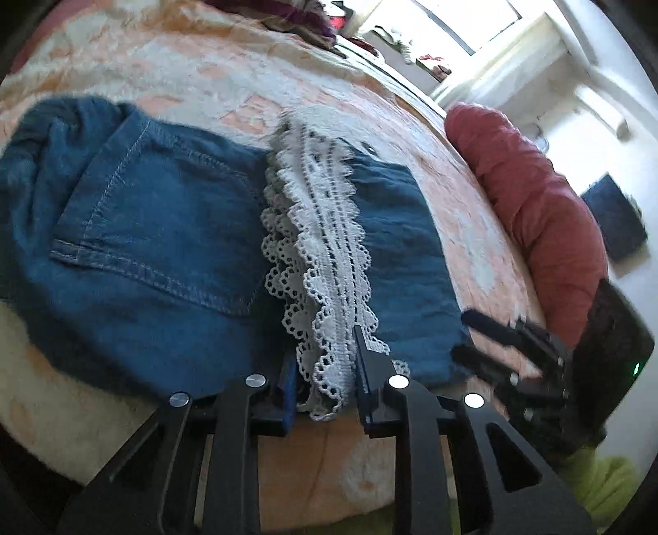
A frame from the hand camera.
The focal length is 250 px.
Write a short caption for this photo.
Black robot grippers reach toward folded blue denim with white lace on a bed.

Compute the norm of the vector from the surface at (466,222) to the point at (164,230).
0.462 meters

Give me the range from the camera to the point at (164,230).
0.104 meters

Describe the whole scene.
A bundle of blue denim with a visible pocket and a band of white lace lies on a cream and peach patterned cover. Black gripper jaws reach in from the bottom, and another black gripper is visible on the right. Behind them are a long red cushion, a pale wall and a bright window.

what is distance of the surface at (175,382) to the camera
0.076 meters

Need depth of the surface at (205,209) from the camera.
0.128 meters

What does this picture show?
It shows a folded blue denim item with a strip of white lace across it, lying on a patterned cover in front of black gripper jaws.

